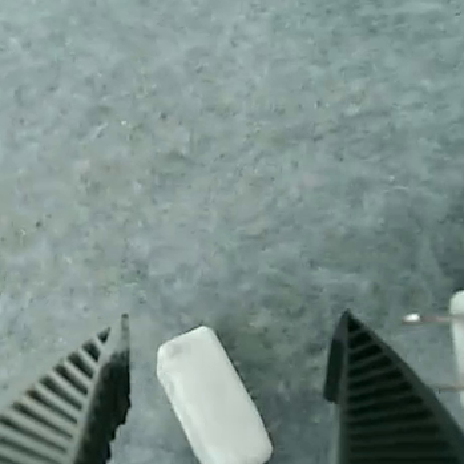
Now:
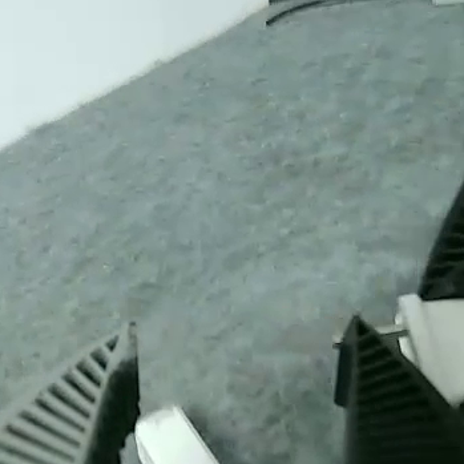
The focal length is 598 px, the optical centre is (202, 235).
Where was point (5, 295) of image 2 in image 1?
[1, 142]
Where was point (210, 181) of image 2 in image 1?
[261, 25]
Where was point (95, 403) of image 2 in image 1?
on the gripper
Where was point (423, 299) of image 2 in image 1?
moved
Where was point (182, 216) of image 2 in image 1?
[223, 69]
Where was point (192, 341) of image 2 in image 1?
[225, 236]
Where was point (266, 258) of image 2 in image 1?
[324, 143]
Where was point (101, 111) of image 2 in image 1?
out of view
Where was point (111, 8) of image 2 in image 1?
out of view
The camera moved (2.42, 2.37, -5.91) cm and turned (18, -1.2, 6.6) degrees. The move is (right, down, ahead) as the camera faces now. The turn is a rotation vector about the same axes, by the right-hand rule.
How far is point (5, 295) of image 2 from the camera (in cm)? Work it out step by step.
Same point in image 1: (1, 142)
Lens distortion: small
Without the rotation = (1, 142) rotated by (-18, 1.2, -6.6) degrees = (15, 354)
Disparity in y = 354 − 295 = 59 px
Pixels from centre = 354 − 235 = 119 px
Depth = (focal length × move down − pixels from centre × move ahead) ÷ disparity = (598 × 2.37 − 119 × (-5.91)) ÷ 59 = (1417.26 − (-703.29)) ÷ 59 = 2120.55 ÷ 59 = 35.9 cm
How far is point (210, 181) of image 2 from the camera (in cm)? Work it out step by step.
Same point in image 1: (261, 25)
Lens distortion: small
Without the rotation = (261, 25) rotated by (-18, 1.2, -6.6) degrees = (257, 215)
Disparity in x = 257 − 210 = 47 px
Pixels from centre = 257 − 202 = 55 px
Depth = (focal length × move right − pixels from centre × move ahead) ÷ disparity = (598 × 2.42 − 55 × (-5.91)) ÷ 47 = (1447.16 − (-325.05)) ÷ 47 = 1772.21 ÷ 47 = 37.7 cm
